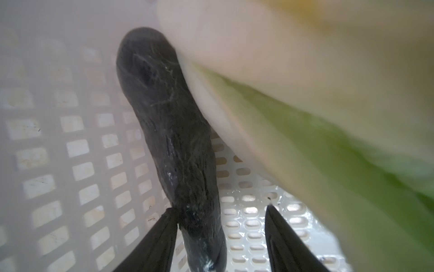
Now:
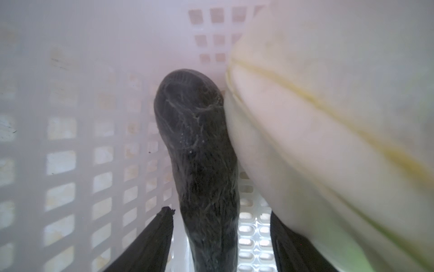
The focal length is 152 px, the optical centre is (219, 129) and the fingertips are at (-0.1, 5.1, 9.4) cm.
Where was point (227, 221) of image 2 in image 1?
[208, 172]
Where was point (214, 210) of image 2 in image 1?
[195, 162]
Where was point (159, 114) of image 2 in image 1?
[127, 72]
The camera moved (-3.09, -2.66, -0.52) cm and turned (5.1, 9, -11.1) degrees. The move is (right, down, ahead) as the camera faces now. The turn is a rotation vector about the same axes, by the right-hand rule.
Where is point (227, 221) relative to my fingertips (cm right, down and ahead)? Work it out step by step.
Match in image 1: (208, 172)
Lens distortion: small
With the camera's turn undone = (208, 172) rotated by (-5.1, -9, 11.1) degrees = (173, 183)
Parallax in x = 173 - 227 = -54 px
Pixels from centre = 173 - 219 = -46 px
Depth = (focal length * move right - pixels from centre * move ahead) / parallax = (152 * (-3.09) - (-46) * (-0.52)) / (-54) = (-469.68 - 23.92) / (-54) = -493.6 / (-54) = 9.1 cm
Right of the camera ~ 0.5 cm
Down from the camera ~ 5.2 cm
From the fingertips = (right, down, depth) - fingertips = (0.5, 5.2, 9.1) - (-0.1, 5.1, 9.4) = (0.6, 0.1, -0.3) cm
Is that point where the fingertips would close? yes
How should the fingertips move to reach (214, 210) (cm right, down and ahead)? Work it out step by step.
Match in image 1: (195, 162)
Lens distortion: small
With the camera's turn undone = (195, 162) rotated by (-5.1, -9, 11.1) degrees = (161, 170)
Parallax in x = 161 - 214 = -53 px
Pixels from centre = 161 - 219 = -58 px
Depth = (focal length * move right - pixels from centre * move ahead) / parallax = (152 * (-3.09) - (-58) * (-0.52)) / (-53) = (-469.68 - 30.16) / (-53) = -499.84 / (-53) = 9.4 cm
Right of the camera ~ -0.3 cm
Down from the camera ~ 4.7 cm
From the fingertips = (right, down, depth) - fingertips = (-0.3, 4.7, 9.4) - (-0.1, 5.1, 9.4) = (-0.2, -0.4, 0.0) cm
Is that point where the fingertips would close? yes
